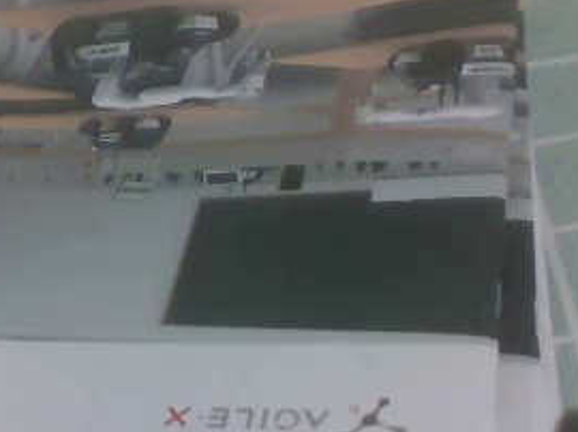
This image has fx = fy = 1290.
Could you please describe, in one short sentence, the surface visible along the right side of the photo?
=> It is a pale green surface with light lines, like tiles.
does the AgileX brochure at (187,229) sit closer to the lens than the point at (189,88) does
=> yes
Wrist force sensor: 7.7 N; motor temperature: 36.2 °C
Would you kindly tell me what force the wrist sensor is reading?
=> It reads 7.7 N.
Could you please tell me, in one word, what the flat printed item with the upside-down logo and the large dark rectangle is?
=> Brochure
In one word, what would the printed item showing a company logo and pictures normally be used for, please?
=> Advertising
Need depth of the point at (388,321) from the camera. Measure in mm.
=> 296 millimetres
